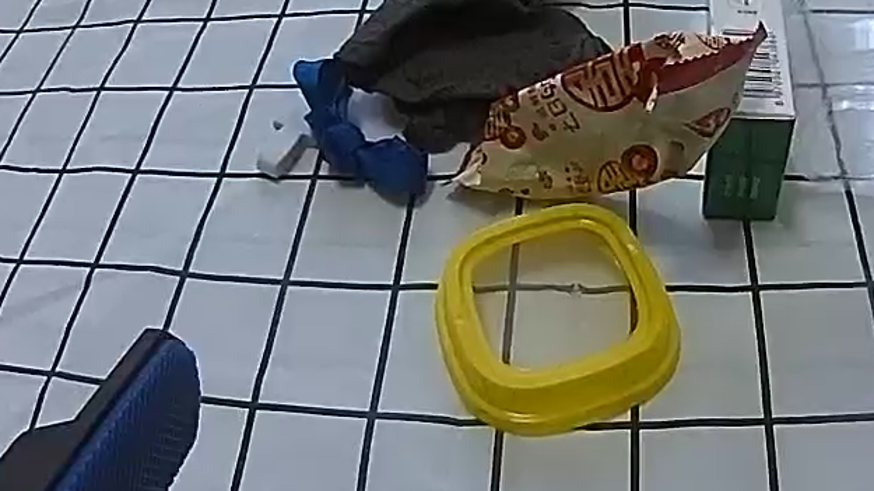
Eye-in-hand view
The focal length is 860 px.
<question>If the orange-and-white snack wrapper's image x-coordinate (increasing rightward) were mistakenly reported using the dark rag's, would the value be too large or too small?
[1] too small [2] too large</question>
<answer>1</answer>
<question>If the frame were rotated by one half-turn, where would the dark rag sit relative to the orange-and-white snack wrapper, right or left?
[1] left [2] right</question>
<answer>2</answer>
